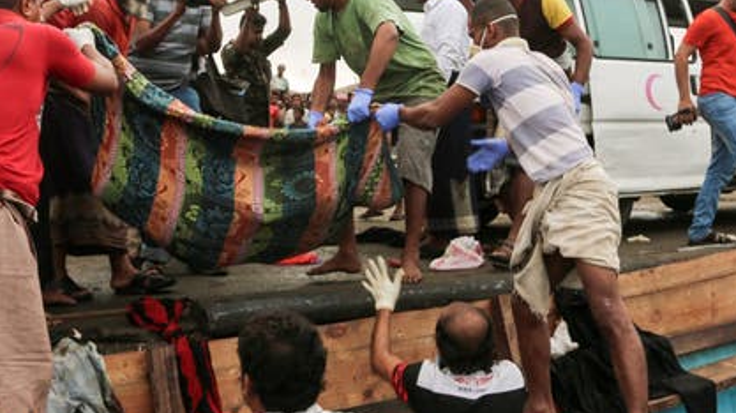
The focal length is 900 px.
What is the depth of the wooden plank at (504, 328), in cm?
396.9
